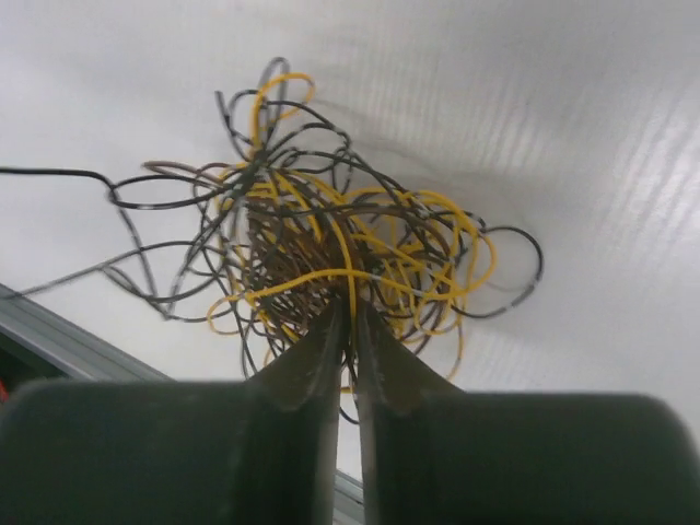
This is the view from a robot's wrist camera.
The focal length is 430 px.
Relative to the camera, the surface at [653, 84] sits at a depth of 13 centimetres.
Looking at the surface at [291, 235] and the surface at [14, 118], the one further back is the surface at [14, 118].
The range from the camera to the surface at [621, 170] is 14 centimetres.
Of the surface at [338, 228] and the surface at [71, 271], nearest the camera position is the surface at [338, 228].
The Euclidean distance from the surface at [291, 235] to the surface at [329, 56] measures 8 centimetres.
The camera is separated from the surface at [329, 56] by 17 centimetres.
